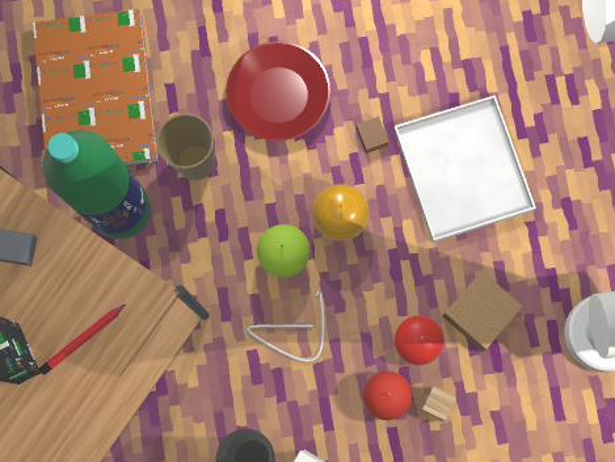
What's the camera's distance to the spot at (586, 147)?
1.44 m

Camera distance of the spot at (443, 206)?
1.43 m

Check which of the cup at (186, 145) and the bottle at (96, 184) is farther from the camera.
the cup

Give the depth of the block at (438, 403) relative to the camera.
1.34 m

